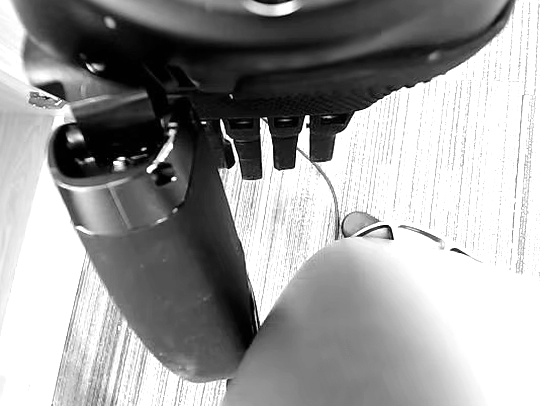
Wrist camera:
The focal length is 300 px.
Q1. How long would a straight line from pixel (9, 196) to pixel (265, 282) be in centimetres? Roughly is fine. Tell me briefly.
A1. About 57 centimeters, straight-line.

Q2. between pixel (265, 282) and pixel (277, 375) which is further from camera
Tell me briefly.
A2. Probably pixel (265, 282).

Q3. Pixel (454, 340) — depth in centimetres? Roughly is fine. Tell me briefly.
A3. Roughly 8 centimeters from the viewpoint.

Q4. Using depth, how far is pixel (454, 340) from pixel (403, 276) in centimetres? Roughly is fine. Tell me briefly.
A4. ~2 centimeters

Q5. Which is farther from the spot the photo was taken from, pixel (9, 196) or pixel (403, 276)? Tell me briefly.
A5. Pixel (9, 196) is deeper.

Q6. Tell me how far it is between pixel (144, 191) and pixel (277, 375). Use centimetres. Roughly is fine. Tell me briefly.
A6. That's roughly 5 centimeters.

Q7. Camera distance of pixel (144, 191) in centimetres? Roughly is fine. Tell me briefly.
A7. Pixel (144, 191) sits about 5 centimeters away.

